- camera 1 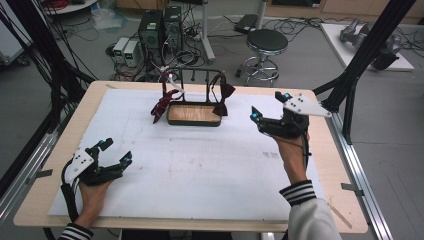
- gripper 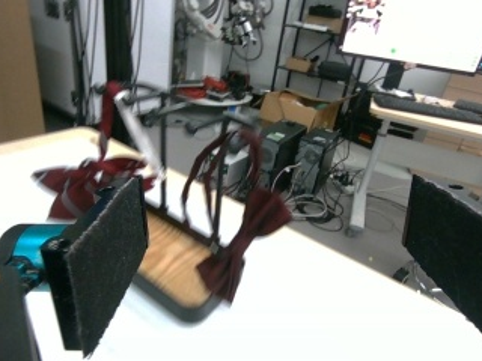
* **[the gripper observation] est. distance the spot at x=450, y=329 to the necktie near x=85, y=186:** 46.6cm
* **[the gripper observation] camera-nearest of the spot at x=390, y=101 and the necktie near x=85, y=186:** the necktie near x=85, y=186
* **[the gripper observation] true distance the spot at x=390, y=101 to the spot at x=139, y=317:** 134.1cm
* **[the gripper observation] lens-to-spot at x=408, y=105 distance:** 132.5cm
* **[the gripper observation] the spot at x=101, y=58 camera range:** 145.2cm
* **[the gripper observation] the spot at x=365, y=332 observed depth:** 34.8cm
